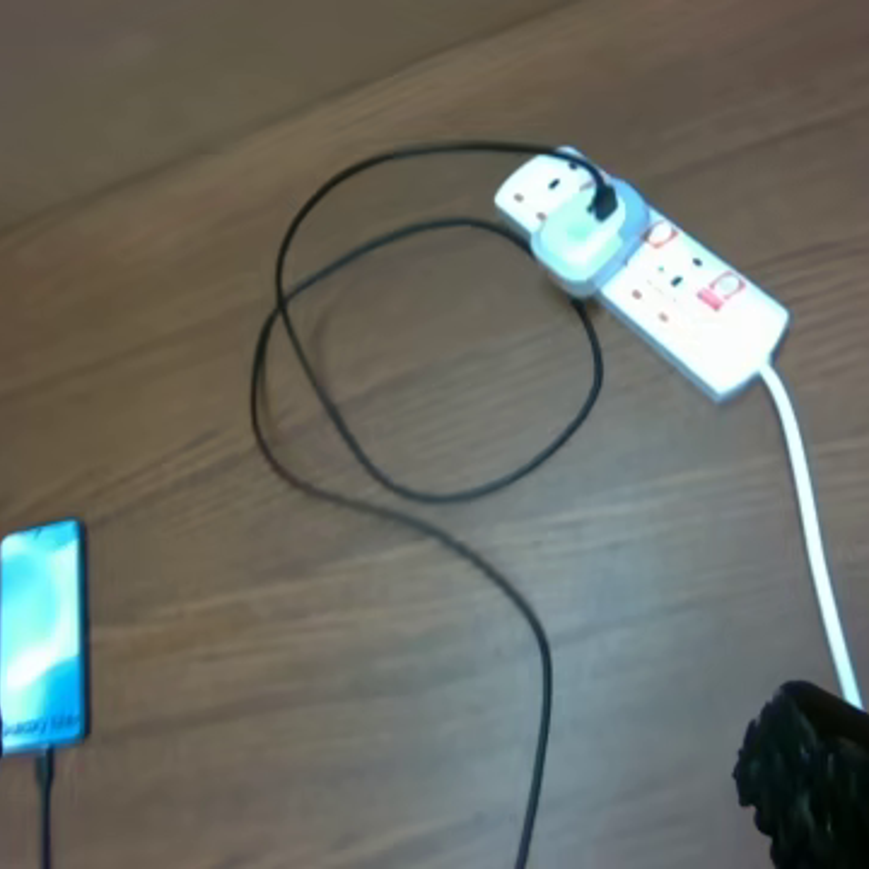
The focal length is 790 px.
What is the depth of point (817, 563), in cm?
43.2
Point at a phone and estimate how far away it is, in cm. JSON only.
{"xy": [42, 553], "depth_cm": 58.9}
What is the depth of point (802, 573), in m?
0.433
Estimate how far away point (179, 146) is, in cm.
66.3
